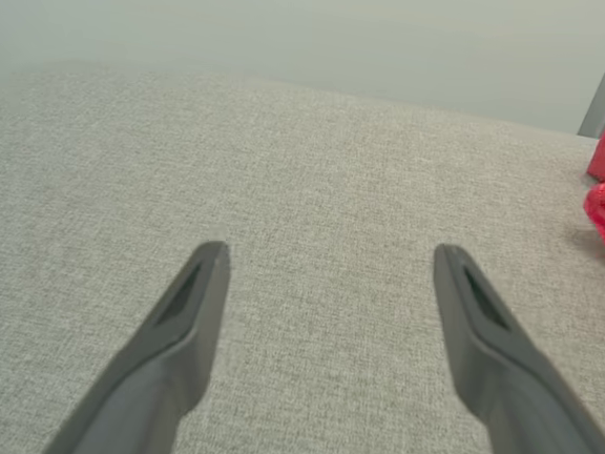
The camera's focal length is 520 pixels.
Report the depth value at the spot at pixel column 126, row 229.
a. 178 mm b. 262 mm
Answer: b. 262 mm
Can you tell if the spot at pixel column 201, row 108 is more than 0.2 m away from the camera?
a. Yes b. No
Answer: a. Yes
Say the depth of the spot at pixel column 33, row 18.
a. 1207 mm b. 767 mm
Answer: b. 767 mm
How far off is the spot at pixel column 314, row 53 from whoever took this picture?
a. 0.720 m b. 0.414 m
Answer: a. 0.720 m
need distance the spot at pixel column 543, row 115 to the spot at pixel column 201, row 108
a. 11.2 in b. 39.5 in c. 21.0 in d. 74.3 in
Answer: c. 21.0 in
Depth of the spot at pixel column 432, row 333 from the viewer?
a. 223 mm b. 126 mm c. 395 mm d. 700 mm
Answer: a. 223 mm
